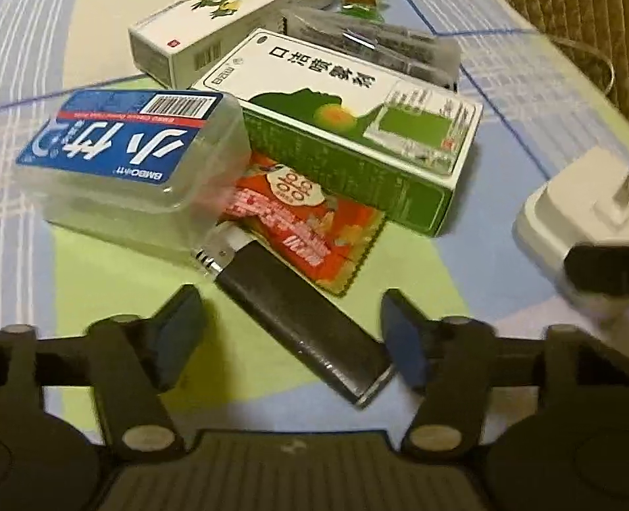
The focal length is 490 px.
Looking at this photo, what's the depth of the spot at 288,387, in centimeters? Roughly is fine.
Close to 16 centimeters.
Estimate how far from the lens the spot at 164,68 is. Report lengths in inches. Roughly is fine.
Roughly 9 inches.
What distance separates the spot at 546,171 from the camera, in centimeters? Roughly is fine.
Maybe 22 centimeters.
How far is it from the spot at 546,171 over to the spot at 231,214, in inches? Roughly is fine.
Straight line: 6 inches.
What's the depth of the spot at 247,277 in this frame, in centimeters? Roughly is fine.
About 17 centimeters from the camera.
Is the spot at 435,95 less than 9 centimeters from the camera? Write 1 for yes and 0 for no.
0
